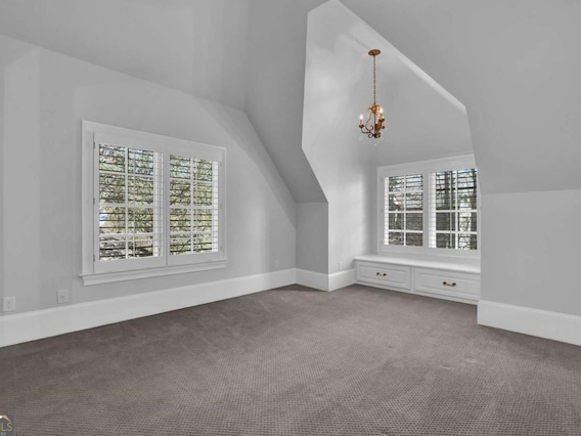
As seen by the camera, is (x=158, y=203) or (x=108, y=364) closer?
(x=108, y=364)

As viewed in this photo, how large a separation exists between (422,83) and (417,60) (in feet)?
6.08

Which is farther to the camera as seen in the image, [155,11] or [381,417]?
[155,11]

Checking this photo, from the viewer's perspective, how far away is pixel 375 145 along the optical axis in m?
5.23

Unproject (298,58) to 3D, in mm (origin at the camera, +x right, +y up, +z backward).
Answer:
(77, 1713, -3489)

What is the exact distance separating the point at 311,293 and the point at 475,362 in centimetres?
237

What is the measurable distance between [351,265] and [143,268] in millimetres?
3114

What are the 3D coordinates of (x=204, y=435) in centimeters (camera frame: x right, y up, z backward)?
(-44, -110, -162)

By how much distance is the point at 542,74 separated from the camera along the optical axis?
8.02 ft

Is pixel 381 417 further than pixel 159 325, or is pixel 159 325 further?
pixel 159 325

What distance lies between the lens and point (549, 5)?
2.11 metres

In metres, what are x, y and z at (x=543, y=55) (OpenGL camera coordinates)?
(1.78, 1.14, -2.35)

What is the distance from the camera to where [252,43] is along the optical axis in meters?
3.72

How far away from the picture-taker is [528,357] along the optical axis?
8.64 feet

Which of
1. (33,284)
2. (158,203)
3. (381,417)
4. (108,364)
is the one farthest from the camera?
(158,203)

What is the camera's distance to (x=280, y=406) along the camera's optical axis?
188 centimetres

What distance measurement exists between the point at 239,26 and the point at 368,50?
1585 mm

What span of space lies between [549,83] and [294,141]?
257cm

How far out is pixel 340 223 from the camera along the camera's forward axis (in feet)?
16.3

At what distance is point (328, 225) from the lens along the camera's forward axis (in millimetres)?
4774

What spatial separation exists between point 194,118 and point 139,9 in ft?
4.07

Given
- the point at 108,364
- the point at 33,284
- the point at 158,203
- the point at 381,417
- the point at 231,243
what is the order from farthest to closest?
the point at 231,243 → the point at 158,203 → the point at 33,284 → the point at 108,364 → the point at 381,417

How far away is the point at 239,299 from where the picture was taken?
4.25 m
